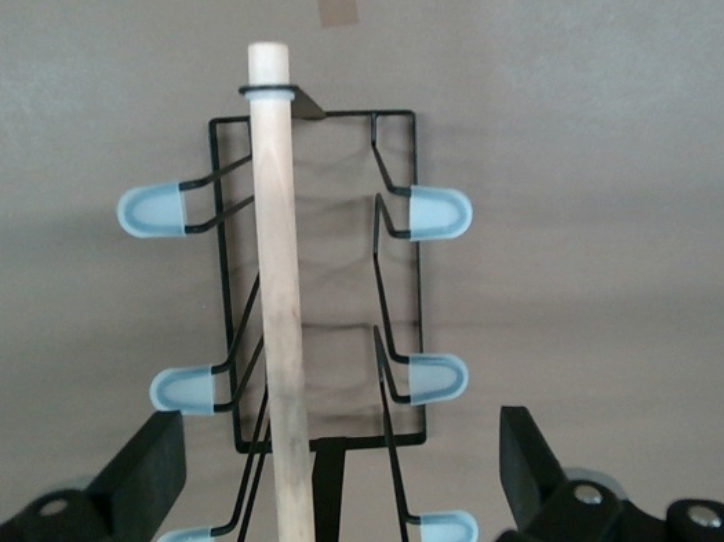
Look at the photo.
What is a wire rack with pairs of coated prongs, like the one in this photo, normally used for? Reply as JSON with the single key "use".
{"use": "holding or hanging items"}

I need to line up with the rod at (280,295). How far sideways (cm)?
left 2.2 centimetres

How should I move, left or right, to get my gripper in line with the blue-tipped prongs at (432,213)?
right

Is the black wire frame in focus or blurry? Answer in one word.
Focused

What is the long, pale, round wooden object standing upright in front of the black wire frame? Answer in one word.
Dowel

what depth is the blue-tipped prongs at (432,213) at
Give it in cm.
20.5 centimetres

